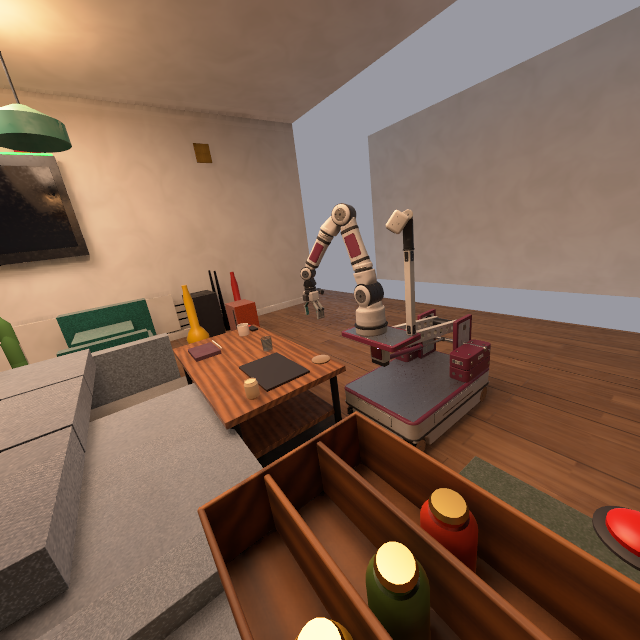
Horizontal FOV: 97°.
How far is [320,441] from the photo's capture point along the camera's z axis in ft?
0.96

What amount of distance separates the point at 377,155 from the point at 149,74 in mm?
3996

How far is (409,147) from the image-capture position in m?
4.94

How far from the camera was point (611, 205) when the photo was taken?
3.21 meters

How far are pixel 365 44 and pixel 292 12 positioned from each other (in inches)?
34.38

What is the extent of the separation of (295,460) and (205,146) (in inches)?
178.53

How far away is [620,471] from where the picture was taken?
1.25 metres

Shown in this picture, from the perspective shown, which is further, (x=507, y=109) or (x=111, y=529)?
(x=507, y=109)

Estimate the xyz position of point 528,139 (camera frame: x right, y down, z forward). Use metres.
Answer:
(2.693, -2.331, 3.636)

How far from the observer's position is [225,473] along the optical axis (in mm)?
1024

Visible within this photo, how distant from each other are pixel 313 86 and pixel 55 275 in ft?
12.16

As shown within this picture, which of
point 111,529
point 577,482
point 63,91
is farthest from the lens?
point 63,91

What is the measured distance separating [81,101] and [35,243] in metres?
1.61

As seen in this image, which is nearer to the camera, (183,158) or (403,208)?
(183,158)

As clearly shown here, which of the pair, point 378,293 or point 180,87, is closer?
point 378,293

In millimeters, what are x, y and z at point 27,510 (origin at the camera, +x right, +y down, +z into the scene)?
(-810, 527, 779)

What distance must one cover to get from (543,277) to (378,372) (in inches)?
138.80

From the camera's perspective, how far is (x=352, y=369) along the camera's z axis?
2.45 metres

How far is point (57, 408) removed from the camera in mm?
1317

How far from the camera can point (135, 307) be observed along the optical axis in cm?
322.4

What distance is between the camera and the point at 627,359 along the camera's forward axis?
2073mm

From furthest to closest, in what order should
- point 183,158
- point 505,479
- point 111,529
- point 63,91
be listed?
point 183,158
point 63,91
point 505,479
point 111,529

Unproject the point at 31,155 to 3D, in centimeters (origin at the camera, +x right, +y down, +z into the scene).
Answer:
(-286.6, -163.4, 279.6)
